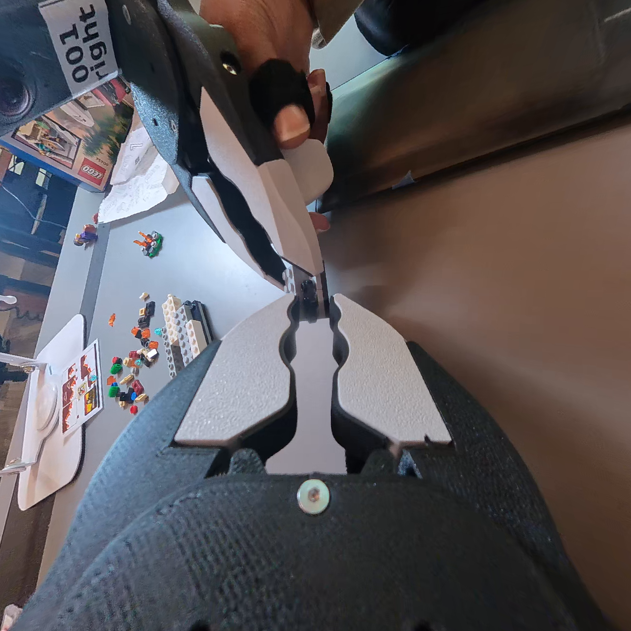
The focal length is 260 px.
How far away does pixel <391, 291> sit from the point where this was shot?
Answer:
It's about 167 millimeters away.
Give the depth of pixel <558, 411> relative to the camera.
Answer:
About 117 millimeters.
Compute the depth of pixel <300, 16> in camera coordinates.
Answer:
Estimated at 147 millimeters.
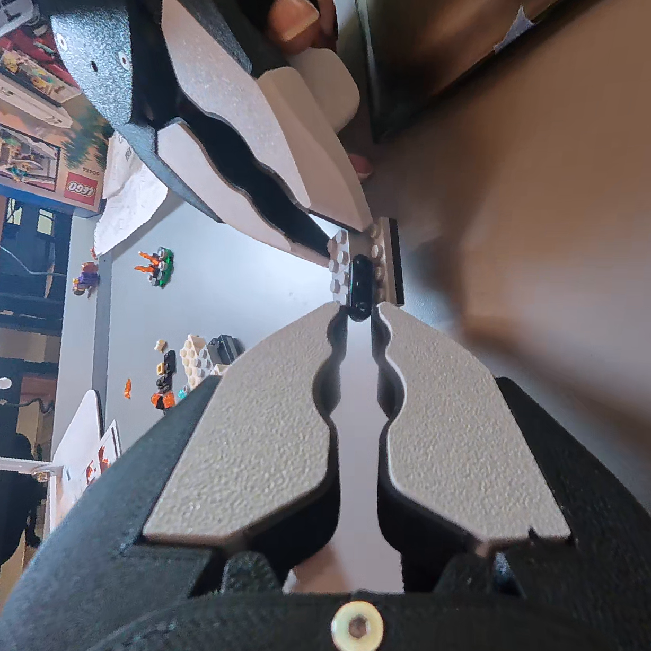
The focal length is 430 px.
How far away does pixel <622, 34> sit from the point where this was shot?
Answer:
It's about 124 millimeters away.
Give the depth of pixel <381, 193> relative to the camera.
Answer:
About 191 millimeters.
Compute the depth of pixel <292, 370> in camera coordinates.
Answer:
Estimated at 98 millimeters.
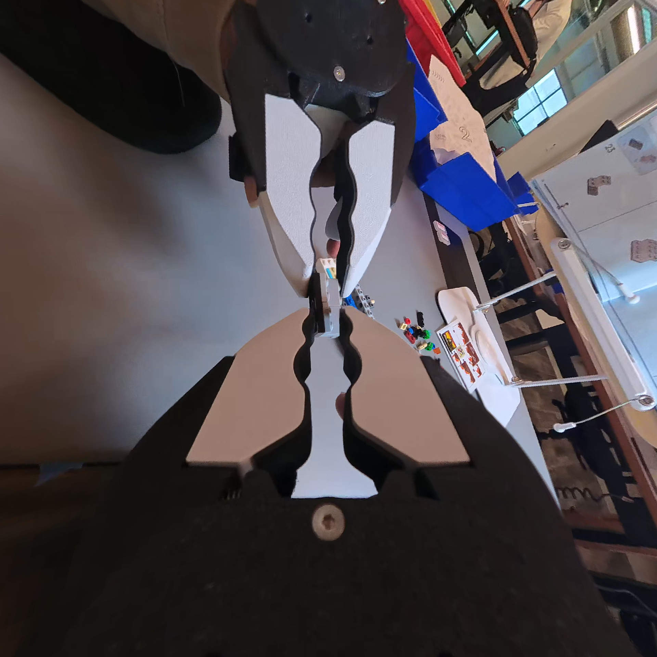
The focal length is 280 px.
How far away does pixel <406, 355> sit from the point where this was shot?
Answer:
It's about 96 millimeters away.
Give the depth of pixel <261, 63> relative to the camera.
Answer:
About 119 millimeters.
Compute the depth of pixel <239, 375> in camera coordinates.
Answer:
Estimated at 87 millimeters.
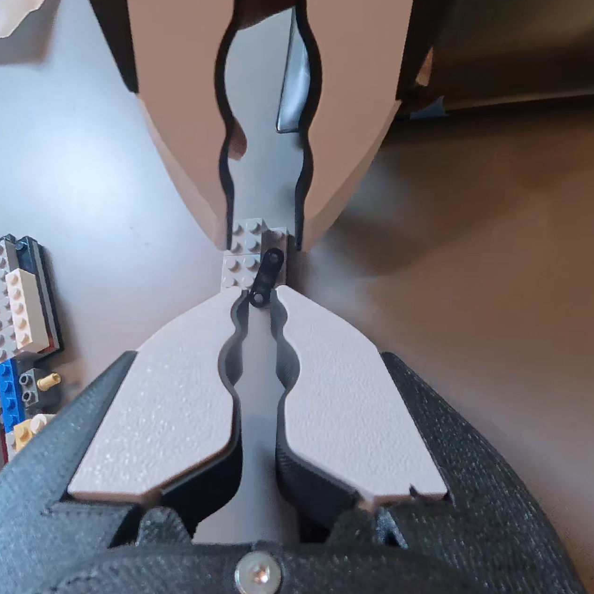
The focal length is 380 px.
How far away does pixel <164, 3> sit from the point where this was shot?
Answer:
It's about 94 millimeters away.
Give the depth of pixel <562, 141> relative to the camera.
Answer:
About 161 millimeters.
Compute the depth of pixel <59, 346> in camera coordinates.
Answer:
Estimated at 170 millimeters.
